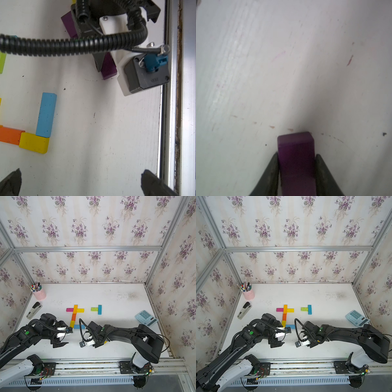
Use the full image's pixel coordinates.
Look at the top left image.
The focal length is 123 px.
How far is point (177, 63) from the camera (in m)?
0.228
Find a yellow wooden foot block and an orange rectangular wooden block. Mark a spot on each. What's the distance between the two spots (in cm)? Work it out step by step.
Yellow wooden foot block: pixel (34, 142), depth ≈ 25.4 cm
Orange rectangular wooden block: pixel (10, 135), depth ≈ 27.0 cm
Difference in the image plane ≈ 5.9 cm
Depth difference = 27.0 - 25.4 = 1.6 cm
Straight-line distance = √(difference in the image plane² + depth difference²) = √(5.9² + 1.6²) = 6.1 cm
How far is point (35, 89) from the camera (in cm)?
28.7
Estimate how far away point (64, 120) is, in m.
0.260
